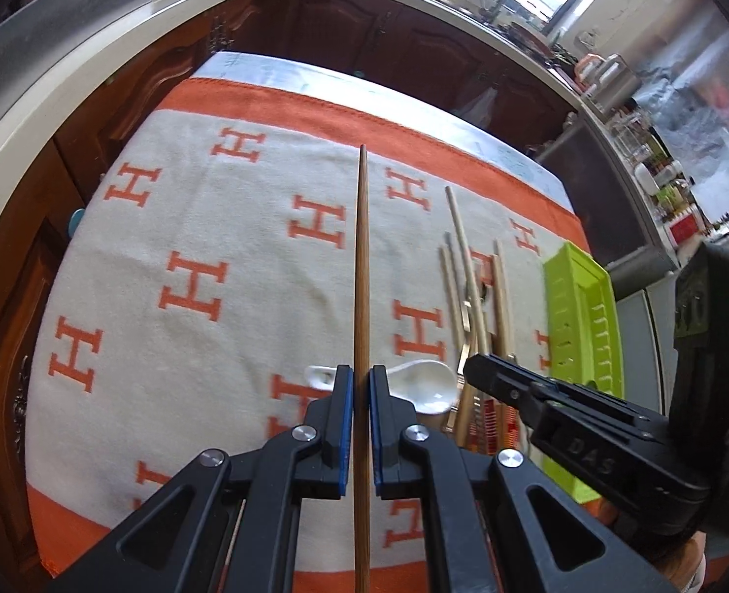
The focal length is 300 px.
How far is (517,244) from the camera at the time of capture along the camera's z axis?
1.094 ft

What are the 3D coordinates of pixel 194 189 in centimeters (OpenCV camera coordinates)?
(-14.2, -8.9, 21.2)

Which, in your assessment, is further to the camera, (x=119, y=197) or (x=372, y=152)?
(x=372, y=152)

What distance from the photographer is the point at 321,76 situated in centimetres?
34.0

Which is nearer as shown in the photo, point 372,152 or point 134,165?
point 134,165

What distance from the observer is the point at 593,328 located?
332 millimetres

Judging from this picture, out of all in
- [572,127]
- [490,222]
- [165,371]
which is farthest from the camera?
[572,127]

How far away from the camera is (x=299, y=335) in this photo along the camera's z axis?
0.203 meters

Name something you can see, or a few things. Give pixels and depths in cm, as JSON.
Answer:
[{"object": "long dark-brown wooden chopstick", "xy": [362, 276], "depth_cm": 14.4}]

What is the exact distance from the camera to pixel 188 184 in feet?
0.694

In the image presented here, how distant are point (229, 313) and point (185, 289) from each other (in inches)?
1.47

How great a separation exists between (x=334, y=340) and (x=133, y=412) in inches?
5.96

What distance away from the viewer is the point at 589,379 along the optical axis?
0.300m

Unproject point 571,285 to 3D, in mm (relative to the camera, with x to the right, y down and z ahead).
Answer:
(232, -12, 282)

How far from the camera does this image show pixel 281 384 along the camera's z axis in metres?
0.187

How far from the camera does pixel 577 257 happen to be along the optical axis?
1.058 feet

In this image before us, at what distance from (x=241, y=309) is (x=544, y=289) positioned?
33.0 centimetres

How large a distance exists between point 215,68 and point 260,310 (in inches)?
13.64
